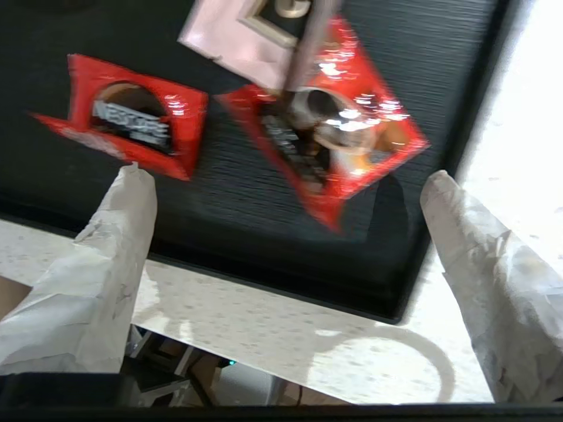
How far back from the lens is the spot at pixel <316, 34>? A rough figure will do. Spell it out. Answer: fourteen centimetres
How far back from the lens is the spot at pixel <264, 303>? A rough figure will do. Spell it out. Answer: twenty centimetres
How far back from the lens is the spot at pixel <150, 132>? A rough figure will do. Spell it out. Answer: seventeen centimetres
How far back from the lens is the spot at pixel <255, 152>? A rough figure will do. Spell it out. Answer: seventeen centimetres
